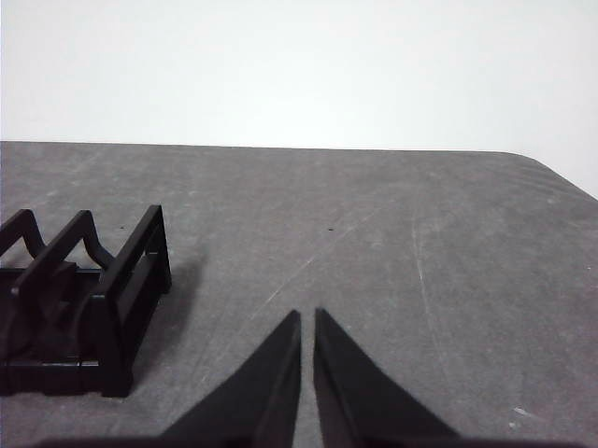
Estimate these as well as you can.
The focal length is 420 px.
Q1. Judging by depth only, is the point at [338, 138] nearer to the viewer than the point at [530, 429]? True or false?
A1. False

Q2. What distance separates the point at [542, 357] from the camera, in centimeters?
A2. Maybe 31 cm.

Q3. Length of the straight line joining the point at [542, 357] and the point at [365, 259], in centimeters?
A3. It comes to 17 cm.

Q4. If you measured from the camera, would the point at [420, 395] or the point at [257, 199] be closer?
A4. The point at [420, 395], by the look of it.

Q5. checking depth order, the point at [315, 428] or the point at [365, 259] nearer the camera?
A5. The point at [315, 428].

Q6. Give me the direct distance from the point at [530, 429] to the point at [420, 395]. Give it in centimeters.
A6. Roughly 7 cm in a straight line.

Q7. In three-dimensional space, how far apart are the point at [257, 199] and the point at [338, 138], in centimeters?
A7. I'd say 24 cm.

